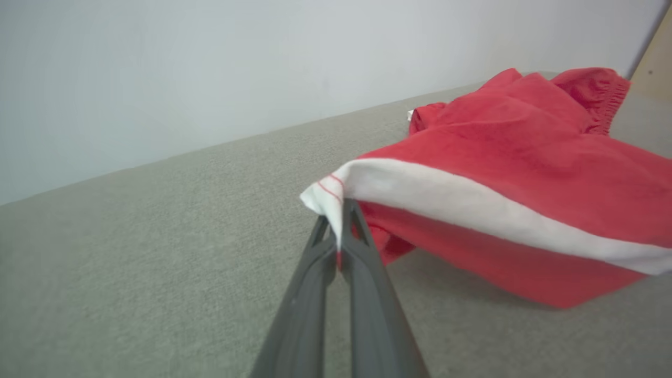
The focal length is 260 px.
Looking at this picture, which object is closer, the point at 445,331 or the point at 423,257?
the point at 445,331

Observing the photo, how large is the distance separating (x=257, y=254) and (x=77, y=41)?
1.424 feet

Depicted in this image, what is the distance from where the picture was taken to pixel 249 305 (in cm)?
14.9

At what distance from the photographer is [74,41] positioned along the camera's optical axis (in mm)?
329

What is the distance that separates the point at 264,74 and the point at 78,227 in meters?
0.361

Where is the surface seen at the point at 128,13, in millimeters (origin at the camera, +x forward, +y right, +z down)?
(337, -292, -264)

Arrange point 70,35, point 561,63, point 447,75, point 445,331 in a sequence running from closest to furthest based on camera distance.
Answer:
point 445,331 → point 70,35 → point 447,75 → point 561,63

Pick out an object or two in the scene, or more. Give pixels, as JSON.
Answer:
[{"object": "crumpled red cloth garment", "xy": [524, 152]}]

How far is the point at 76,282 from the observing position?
16.6 centimetres

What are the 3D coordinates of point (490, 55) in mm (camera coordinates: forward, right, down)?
(616, 386, -361)

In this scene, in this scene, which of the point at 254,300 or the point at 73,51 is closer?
the point at 254,300

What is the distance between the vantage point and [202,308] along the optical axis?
0.487ft

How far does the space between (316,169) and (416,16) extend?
0.455 m

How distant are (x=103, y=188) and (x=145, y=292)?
16.8cm

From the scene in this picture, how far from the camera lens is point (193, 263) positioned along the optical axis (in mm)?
172

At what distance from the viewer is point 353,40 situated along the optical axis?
47.8cm

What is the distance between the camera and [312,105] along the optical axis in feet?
1.699

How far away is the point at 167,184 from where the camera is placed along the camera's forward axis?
9.82 inches
